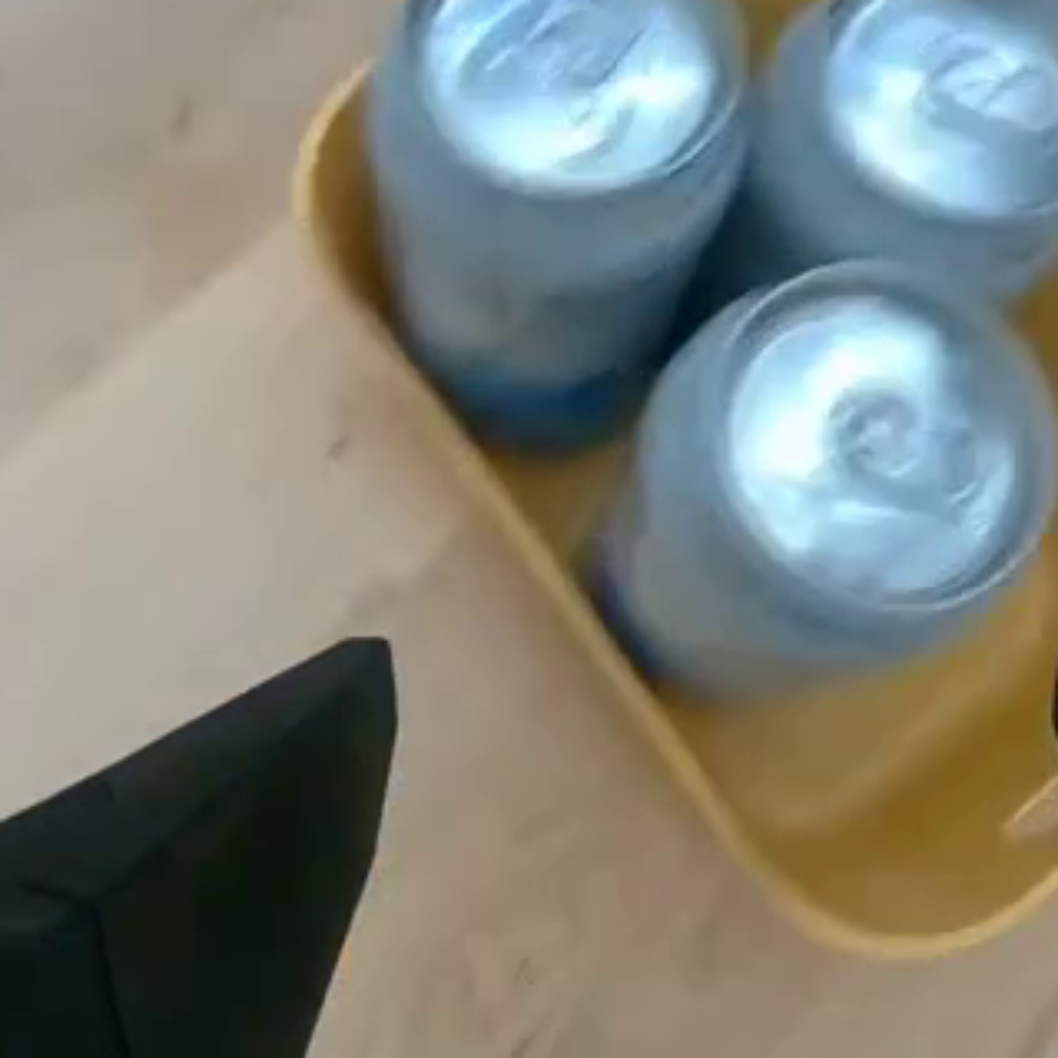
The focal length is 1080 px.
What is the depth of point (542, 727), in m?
0.26
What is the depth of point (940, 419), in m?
0.16
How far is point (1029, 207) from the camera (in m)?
0.17
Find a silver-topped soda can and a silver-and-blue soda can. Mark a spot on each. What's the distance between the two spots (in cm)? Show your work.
Silver-topped soda can: at (827, 515), depth ≈ 15.6 cm
Silver-and-blue soda can: at (936, 101), depth ≈ 17.8 cm
Offset in the image plane ≈ 7.2 cm
Depth offset = 17.8 - 15.6 = 2.2 cm
Total distance = sqrt(offset in the image plane^2 + depth offset^2) = sqrt(7.2^2 + 2.2^2) = 7.5 cm
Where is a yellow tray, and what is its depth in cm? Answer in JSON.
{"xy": [877, 791], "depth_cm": 26.7}
